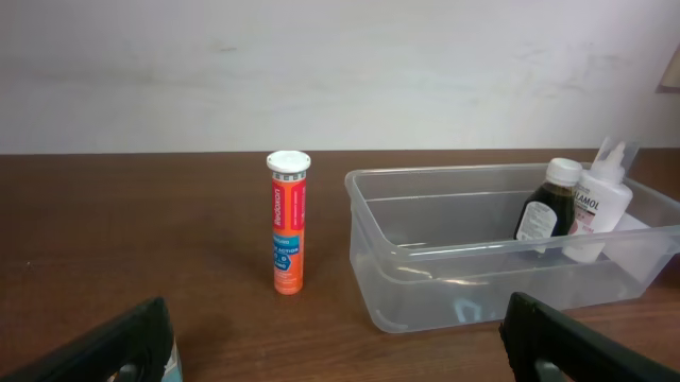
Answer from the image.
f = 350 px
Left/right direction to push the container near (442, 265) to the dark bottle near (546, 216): right.
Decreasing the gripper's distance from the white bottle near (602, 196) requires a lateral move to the right.
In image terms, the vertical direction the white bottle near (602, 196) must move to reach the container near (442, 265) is down.
